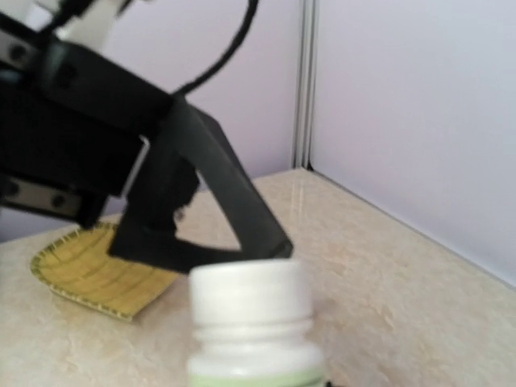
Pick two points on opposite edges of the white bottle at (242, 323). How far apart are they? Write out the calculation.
Physical size ≈ 2.3 cm
Edge pixels: (193, 323), (312, 323)
Apparent size = 312 - 193 = 119 px
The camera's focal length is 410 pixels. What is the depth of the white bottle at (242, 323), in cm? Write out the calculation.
Distance from the camera = focal length × physical size / apparent size = 410 × 2.3 / 119 = 7.9 cm
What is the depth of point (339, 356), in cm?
45.6
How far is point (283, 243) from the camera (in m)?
0.116
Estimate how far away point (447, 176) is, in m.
0.672
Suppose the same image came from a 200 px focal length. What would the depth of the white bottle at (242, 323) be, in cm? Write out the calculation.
Distance from the camera = focal length × physical size / apparent size = 200 × 2.3 / 119 = 3.9 cm
